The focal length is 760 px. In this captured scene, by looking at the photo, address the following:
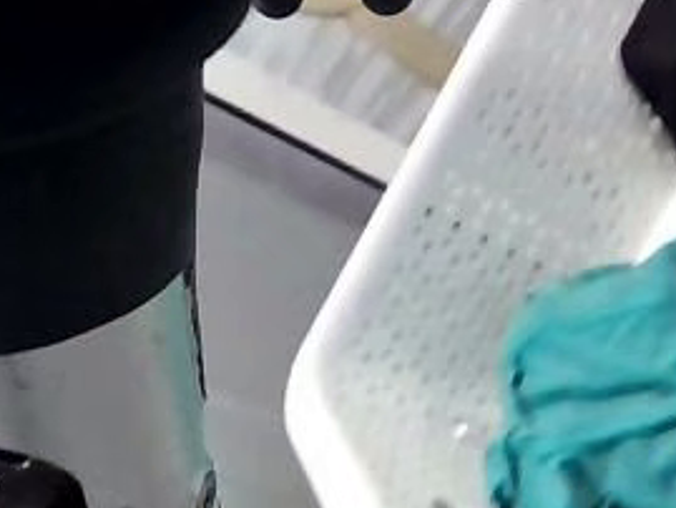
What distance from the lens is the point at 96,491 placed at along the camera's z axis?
67 millimetres

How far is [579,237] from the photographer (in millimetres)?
369

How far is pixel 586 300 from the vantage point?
12.69 inches

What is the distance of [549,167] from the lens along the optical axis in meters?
0.358

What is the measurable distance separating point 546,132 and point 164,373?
1.034 feet

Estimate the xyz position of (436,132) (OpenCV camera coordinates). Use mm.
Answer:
(44, -56, 340)

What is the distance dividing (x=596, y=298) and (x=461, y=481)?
9.7cm

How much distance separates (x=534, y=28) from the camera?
1.111ft

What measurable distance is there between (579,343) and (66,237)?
0.285 meters

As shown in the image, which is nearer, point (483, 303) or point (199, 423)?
point (199, 423)

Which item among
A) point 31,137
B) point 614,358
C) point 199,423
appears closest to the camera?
point 31,137

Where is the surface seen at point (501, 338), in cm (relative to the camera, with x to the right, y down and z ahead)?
(7.6, 3.8, 36.4)

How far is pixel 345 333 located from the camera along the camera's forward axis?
341mm

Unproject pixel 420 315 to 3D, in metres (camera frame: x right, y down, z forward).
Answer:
(0.038, 0.027, 0.353)

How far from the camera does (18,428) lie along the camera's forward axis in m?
0.063

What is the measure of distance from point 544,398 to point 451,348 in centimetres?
5.6

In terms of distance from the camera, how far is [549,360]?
321 millimetres

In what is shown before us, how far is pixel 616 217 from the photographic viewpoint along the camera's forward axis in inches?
14.62

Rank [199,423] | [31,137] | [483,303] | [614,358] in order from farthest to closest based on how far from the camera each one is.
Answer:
[483,303] > [614,358] > [199,423] > [31,137]

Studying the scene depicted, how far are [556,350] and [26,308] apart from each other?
0.287 m

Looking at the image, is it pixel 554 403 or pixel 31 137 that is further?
pixel 554 403

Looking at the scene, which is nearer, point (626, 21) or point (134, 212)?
point (134, 212)
